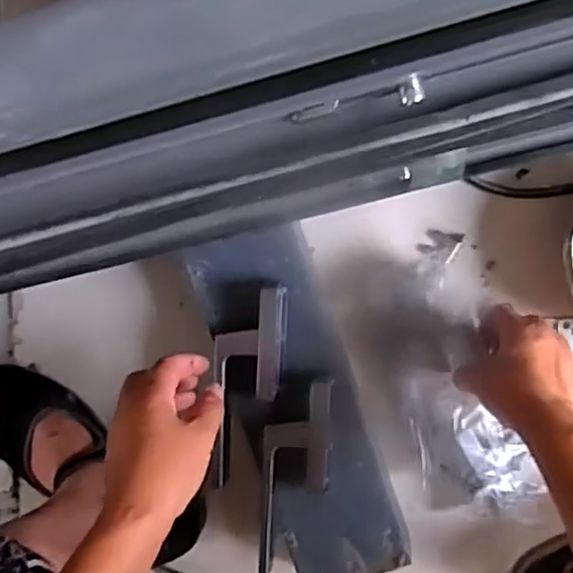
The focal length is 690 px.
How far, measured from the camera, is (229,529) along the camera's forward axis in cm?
65.9

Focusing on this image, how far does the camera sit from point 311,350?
0.59 m

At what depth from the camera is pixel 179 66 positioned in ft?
0.72

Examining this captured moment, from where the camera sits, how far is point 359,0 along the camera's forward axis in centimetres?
21.1

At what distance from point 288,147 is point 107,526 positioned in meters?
0.24

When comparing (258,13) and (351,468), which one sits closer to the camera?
(258,13)

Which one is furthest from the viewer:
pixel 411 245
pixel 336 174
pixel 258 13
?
pixel 411 245

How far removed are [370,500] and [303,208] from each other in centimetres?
25.6

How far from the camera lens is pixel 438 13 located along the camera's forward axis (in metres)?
0.21

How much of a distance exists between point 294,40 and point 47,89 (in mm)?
81

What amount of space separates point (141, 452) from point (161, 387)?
0.179 feet

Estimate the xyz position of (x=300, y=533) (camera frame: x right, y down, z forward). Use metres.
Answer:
(0.012, 0.214, 0.594)

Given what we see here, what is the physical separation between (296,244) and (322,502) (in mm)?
223

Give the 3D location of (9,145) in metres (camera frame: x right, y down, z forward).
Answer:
(-0.092, -0.047, 0.233)

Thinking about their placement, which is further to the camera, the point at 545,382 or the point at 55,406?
the point at 55,406

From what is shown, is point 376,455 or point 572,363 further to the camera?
point 376,455

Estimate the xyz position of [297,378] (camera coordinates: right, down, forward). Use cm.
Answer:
(1.0, 7.7, 57.9)

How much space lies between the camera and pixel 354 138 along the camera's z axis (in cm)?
27.3

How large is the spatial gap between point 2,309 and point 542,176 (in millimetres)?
529

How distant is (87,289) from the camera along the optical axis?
0.69 m

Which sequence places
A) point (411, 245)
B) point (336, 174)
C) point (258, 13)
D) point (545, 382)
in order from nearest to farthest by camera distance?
point (258, 13) < point (545, 382) < point (336, 174) < point (411, 245)

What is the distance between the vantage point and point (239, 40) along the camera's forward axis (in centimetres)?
21.5

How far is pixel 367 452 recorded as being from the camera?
0.58 m
